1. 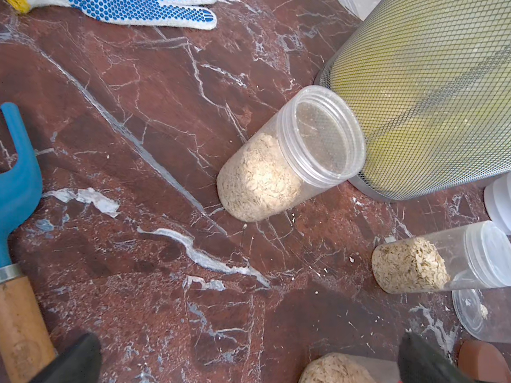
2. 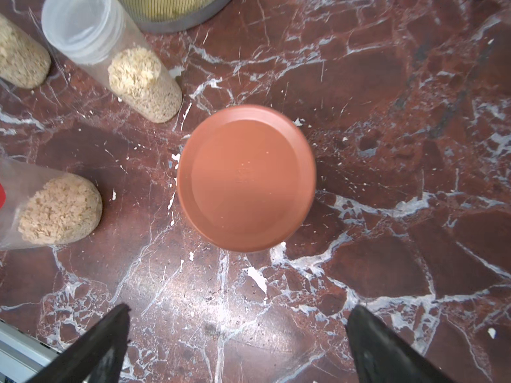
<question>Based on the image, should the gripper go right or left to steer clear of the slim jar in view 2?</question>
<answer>Right.</answer>
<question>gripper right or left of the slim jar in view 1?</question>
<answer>Left.</answer>
